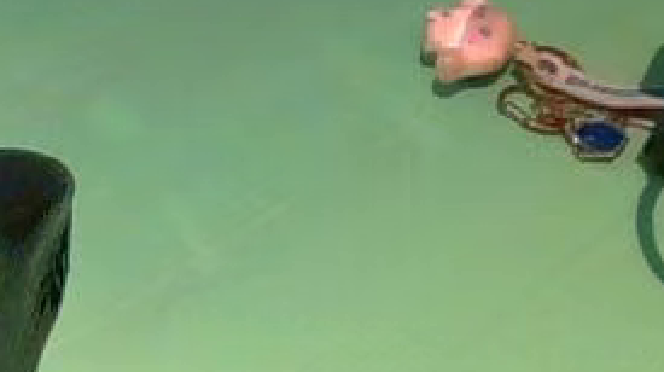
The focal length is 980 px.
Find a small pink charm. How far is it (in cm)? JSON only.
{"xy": [469, 39], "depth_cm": 38.8}
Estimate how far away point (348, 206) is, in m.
0.36
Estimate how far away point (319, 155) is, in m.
0.37
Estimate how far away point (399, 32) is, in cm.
42.4
